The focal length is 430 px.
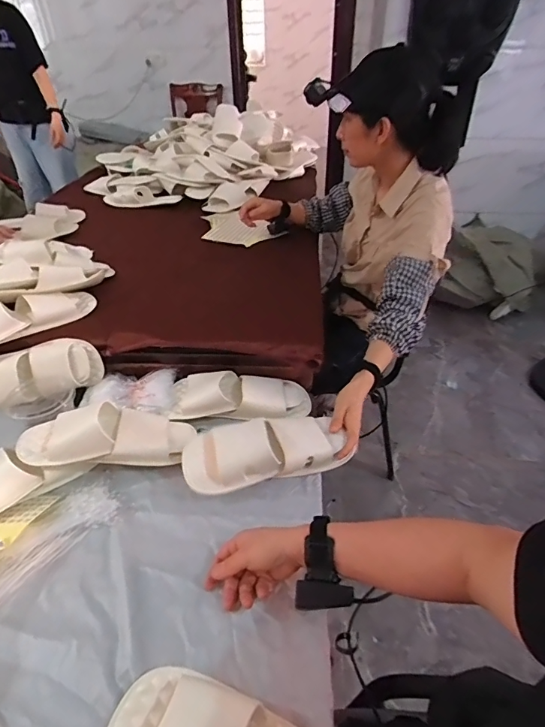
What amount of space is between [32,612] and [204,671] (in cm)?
23.6

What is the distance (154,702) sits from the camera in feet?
1.51

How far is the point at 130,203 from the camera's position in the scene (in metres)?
1.51

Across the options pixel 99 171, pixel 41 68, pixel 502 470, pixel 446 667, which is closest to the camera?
pixel 446 667

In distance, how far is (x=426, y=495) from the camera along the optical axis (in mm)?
1470

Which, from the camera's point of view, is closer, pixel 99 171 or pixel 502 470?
pixel 502 470

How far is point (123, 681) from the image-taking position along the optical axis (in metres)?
0.49

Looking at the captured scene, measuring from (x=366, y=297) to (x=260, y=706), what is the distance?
100.1 cm

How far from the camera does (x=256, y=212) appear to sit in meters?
1.19

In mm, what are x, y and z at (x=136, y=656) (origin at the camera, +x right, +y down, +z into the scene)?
(-162, 348, 507)

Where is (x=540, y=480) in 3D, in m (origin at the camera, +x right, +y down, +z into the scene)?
(0.941, 0.409, 1.491)

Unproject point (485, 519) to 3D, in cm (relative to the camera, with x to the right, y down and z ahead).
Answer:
(69.6, 50.9, 139.1)

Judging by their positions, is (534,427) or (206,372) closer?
(206,372)

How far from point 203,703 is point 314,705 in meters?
0.13

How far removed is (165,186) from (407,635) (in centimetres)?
165.1

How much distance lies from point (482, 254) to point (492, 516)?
4.761 ft

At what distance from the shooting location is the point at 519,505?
4.666 feet

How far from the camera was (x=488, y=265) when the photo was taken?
2268 millimetres

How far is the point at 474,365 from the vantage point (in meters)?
2.02

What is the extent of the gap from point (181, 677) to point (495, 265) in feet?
7.79

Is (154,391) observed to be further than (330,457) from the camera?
Yes

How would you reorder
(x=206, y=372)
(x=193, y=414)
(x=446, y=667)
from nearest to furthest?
(x=193, y=414) → (x=206, y=372) → (x=446, y=667)

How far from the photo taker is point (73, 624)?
53.5 centimetres
